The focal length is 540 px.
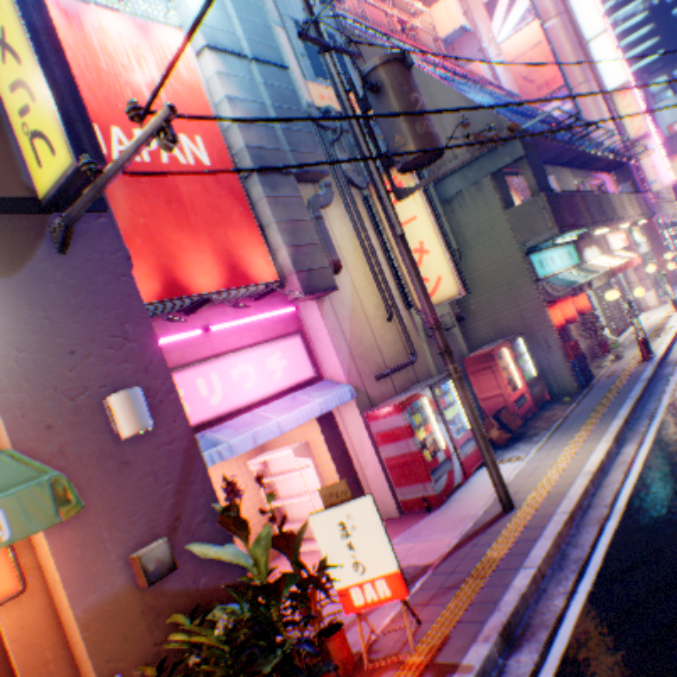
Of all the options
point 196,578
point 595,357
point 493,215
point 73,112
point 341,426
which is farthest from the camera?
point 595,357

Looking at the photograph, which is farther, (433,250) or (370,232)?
(370,232)

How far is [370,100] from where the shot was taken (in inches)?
322

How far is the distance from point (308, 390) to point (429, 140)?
16.5 ft

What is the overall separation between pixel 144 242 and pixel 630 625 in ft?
25.2

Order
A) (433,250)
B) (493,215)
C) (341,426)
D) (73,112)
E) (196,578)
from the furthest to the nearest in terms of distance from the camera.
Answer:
1. (493,215)
2. (433,250)
3. (341,426)
4. (196,578)
5. (73,112)

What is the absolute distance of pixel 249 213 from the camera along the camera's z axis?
9868 millimetres

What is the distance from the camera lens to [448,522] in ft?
29.9

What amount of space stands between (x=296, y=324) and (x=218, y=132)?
3858mm

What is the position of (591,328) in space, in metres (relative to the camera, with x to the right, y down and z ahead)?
(8.80, -0.37, 17.92)

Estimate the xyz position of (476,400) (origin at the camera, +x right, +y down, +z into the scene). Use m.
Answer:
(3.67, 1.61, 13.91)

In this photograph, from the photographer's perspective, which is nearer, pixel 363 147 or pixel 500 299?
pixel 363 147

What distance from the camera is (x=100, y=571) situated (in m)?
5.01

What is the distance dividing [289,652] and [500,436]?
8227 millimetres

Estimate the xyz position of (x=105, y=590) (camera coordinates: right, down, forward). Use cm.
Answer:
(-199, 217, 499)

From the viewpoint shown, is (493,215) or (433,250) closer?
(433,250)

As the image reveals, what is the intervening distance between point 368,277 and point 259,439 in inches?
198

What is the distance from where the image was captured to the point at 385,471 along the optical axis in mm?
10647

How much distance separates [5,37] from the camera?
5.42 metres

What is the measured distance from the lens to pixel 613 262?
19859 millimetres

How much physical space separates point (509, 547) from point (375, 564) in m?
2.22

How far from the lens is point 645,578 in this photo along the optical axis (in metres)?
5.65

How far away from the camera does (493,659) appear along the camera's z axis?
536 cm
